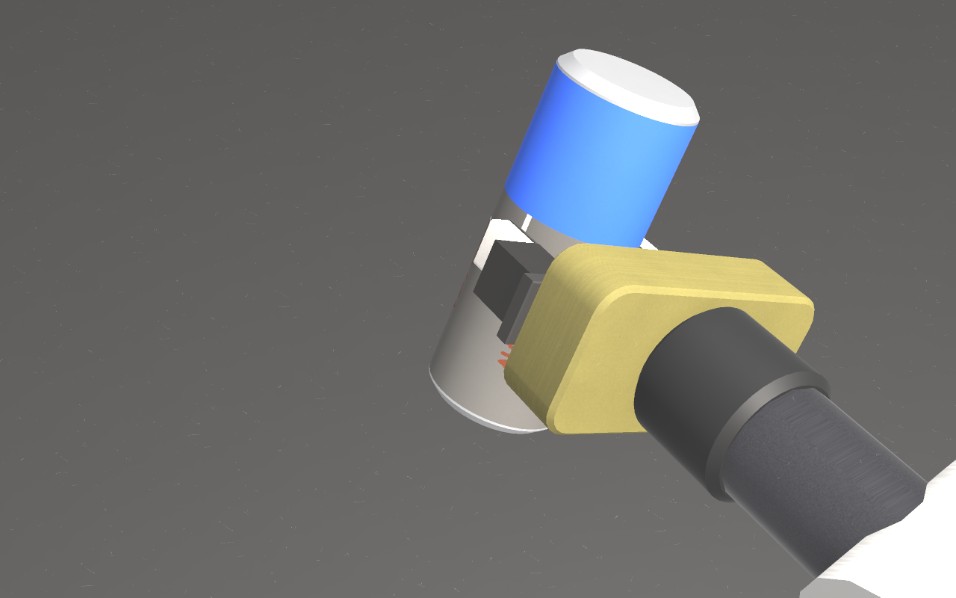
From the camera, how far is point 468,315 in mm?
487

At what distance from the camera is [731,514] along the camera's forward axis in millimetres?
1553

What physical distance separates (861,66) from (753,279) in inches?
68.17

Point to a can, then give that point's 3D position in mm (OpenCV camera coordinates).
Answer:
[565,199], at (29, -34, 457)

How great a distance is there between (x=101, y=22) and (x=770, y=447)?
187.6 centimetres

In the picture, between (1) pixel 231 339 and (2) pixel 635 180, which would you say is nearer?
(2) pixel 635 180

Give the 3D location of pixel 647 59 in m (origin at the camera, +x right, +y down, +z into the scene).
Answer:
(0.257, -0.364, 2.068)

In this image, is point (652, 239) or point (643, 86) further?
point (652, 239)

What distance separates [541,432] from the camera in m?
1.618

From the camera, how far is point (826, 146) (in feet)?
6.418

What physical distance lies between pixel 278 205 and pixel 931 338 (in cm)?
87.5

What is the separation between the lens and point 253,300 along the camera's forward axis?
1.734 metres

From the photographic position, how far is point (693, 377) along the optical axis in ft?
1.338

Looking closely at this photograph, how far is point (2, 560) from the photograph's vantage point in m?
1.484

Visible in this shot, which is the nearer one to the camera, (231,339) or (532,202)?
(532,202)

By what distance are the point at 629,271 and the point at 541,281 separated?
28mm

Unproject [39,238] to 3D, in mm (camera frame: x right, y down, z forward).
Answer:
(-577, -80, 1792)

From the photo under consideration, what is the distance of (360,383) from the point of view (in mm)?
1656
